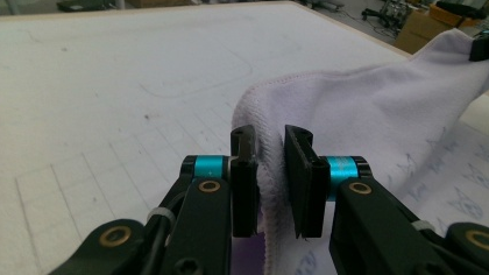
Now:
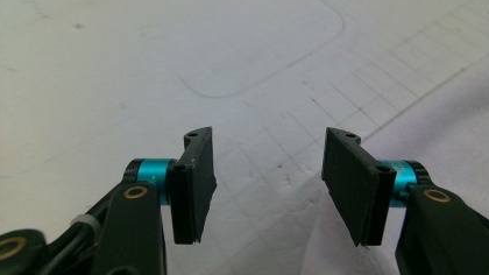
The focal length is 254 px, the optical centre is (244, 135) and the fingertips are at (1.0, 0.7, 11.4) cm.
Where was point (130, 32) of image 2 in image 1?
[106, 57]
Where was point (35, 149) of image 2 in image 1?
[23, 112]
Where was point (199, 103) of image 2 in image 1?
[152, 98]
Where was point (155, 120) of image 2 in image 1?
[120, 105]
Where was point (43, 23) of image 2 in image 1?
[36, 45]
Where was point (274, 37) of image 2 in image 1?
[205, 71]
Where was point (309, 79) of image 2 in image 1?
[226, 94]
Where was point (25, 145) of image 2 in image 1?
[15, 109]
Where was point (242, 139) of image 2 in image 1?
[180, 118]
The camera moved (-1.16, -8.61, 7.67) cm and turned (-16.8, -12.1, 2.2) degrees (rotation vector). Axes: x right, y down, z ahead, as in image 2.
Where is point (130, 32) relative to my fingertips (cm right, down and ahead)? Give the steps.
In image 1: (106, 57)
Lens distortion: small
Corrected for the turn = (106, 57) rotated by (16.8, 12.1, -2.2) degrees = (152, -18)
Parallax in y = -18 − 32 = -50 px
Pixels from centre = -18 − 135 = -153 px
Depth = (focal length × move down − pixels from centre × move ahead) ÷ parallax = (254 × (-8.61) − (-153) × 7.67) ÷ (-50) = (-2186.94 − (-1173.51)) ÷ (-50) = -1013.43 ÷ (-50) = 20.3 cm
Right of the camera = (x − centre x) × depth ÷ focal length = (130 − 244) × 20.3 ÷ 254 = -9.1 cm
Down from the camera = (y − centre y) × depth ÷ focal length = (32 − 135) × 20.3 ÷ 254 = -8.2 cm
From the fingertips = (right, down, depth) − fingertips = (-9.1, -8.2, 20.3) − (1.0, 0.7, 11.4) = (-10.1, -8.9, 8.9) cm
Between the fingers? no
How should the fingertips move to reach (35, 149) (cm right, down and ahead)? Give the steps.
In image 1: (23, 112)
Lens distortion: small
Corrected for the turn = (23, 112) rotated by (16.8, 12.1, -2.2) degrees = (92, 49)
Parallax in y = 49 − 149 = -100 px
Pixels from centre = 49 − 135 = -86 px
Depth = (focal length × move down − pixels from centre × move ahead) ÷ parallax = (254 × (-8.61) − (-86) × 7.67) ÷ (-100) = (-2186.94 − (-659.62)) ÷ (-100) = -1527.32 ÷ (-100) = 15.3 cm
Right of the camera ≈ -12.8 cm
Down from the camera ≈ 0.9 cm
From the fingertips = (right, down, depth) − fingertips = (-12.8, 0.9, 15.3) − (1.0, 0.7, 11.4) = (-13.8, 0.2, 3.9) cm
Between the fingers? no
